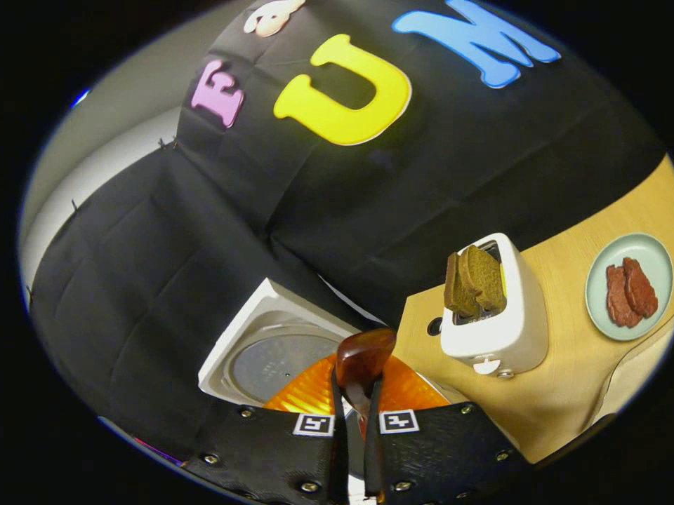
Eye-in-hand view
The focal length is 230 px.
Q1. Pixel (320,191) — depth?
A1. 626 mm.

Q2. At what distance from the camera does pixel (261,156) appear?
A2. 623 mm.

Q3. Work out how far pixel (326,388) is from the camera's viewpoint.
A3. 87 mm.

